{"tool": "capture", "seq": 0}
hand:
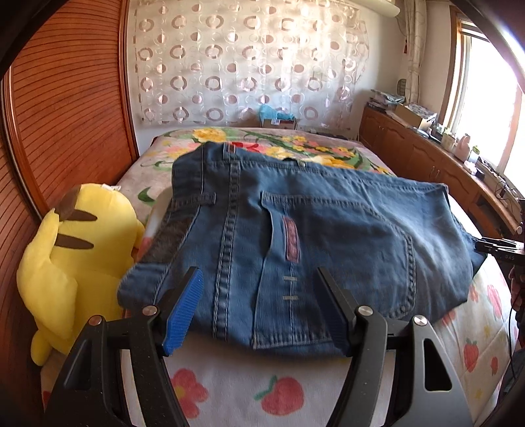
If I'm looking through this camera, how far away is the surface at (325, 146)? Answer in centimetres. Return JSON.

{"answer_cm": 112.9}

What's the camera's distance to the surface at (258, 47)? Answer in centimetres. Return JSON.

{"answer_cm": 124.8}

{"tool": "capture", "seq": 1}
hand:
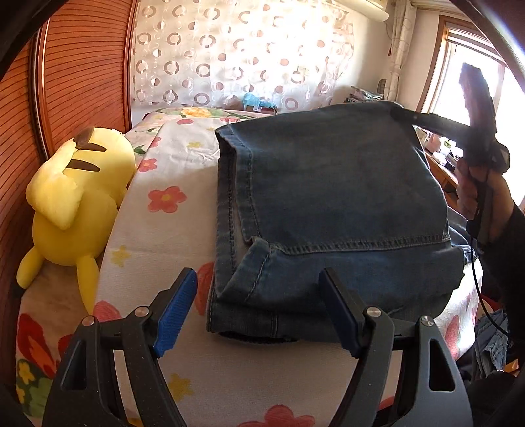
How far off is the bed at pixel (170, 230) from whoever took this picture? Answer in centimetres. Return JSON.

{"answer_cm": 17.0}

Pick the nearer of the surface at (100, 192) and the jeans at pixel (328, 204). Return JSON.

{"answer": "jeans at pixel (328, 204)"}

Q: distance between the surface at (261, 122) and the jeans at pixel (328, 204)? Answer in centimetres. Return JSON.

{"answer_cm": 11.6}

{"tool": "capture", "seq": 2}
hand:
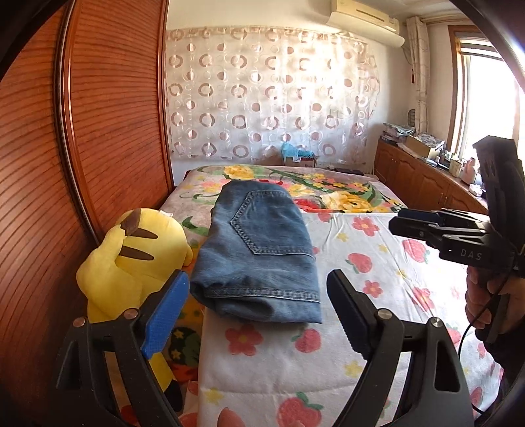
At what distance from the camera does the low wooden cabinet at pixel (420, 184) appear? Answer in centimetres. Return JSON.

{"answer_cm": 130.7}

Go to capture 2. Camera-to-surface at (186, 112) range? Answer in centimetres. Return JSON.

{"answer_cm": 166.3}

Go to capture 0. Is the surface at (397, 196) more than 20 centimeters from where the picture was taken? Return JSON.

{"answer": true}

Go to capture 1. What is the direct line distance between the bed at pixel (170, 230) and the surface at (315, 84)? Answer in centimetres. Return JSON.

{"answer_cm": 215.5}

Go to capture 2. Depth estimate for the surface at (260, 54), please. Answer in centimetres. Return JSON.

{"answer_cm": 138.7}

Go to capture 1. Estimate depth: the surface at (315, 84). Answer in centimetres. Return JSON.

{"answer_cm": 166.5}

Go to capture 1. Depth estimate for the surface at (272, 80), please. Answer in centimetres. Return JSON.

{"answer_cm": 163.9}

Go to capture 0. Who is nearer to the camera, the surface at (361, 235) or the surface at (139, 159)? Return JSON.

{"answer": "surface at (361, 235)"}

